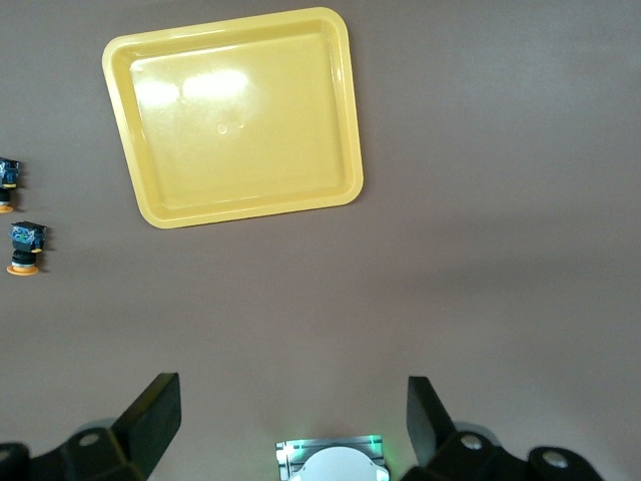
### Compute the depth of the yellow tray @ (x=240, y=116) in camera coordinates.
56.3 cm.

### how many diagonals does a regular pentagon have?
A regular pentagon has five diagonals.

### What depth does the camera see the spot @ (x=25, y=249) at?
57.9 cm.

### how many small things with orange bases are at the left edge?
There are two of them at the left side.

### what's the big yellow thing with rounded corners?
It's a shallow, shiny tray with a raised rim.

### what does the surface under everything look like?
It's a plain, smooth grey surface.

